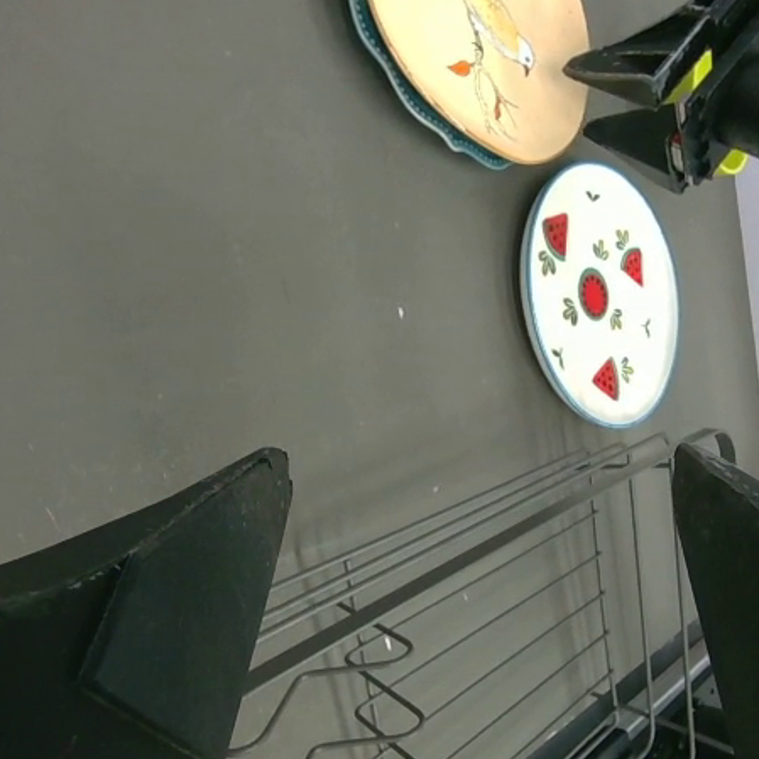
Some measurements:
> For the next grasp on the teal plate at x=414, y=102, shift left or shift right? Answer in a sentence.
For the teal plate at x=414, y=102, it's left.
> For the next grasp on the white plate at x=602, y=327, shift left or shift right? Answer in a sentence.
For the white plate at x=602, y=327, it's right.
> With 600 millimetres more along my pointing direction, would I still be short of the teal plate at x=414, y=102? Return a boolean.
false
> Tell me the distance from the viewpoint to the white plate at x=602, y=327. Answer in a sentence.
It's 521 millimetres away.
